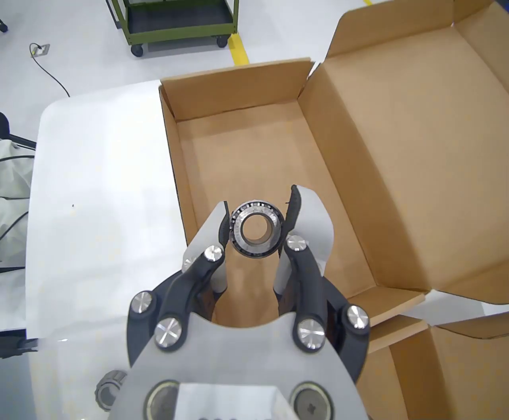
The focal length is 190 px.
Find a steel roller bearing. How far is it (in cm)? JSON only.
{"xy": [265, 245], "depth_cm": 11.9}
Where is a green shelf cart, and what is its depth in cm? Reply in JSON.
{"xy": [167, 19], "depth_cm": 104.3}
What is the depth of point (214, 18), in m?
1.07
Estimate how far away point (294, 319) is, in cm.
6.0
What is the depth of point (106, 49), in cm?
113.0
